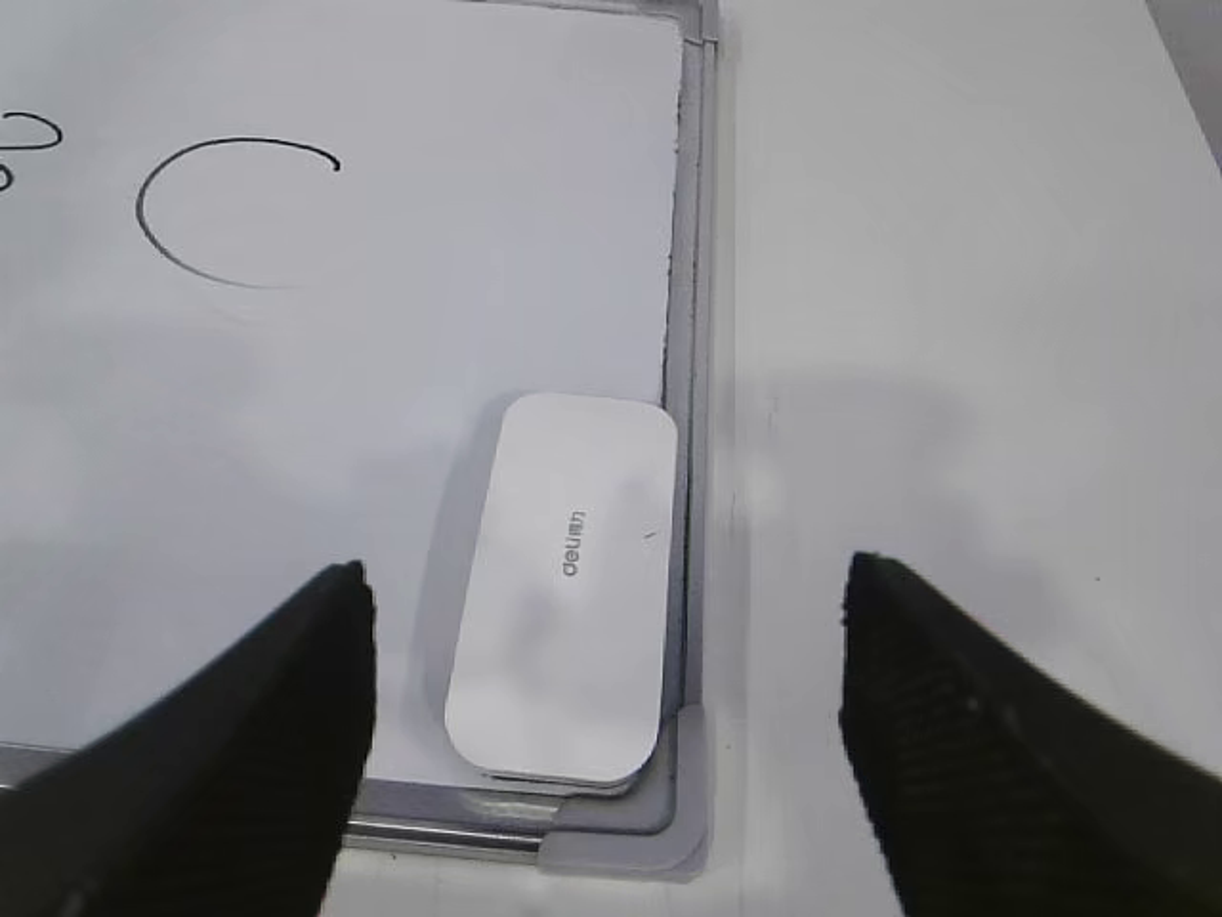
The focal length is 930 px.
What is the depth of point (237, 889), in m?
0.079
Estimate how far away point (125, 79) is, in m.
0.467
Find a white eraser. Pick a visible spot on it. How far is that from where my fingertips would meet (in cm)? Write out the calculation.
Where the fingertips would meet: at (606, 620), depth ≈ 12.1 cm
White eraser: at (568, 591), depth ≈ 28.3 cm
Forward = object depth − fingertip depth = 28.3 − 12.1 = 16.2 cm
Right of the fingertips ≈ -1.3 cm
Down from the fingertips ≈ 2.5 cm
Straight-line distance = √(forward² + right² + down²) = √(16.2² + (-1.3)² + 2.5²) = 16.4 cm
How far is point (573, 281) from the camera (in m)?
0.401
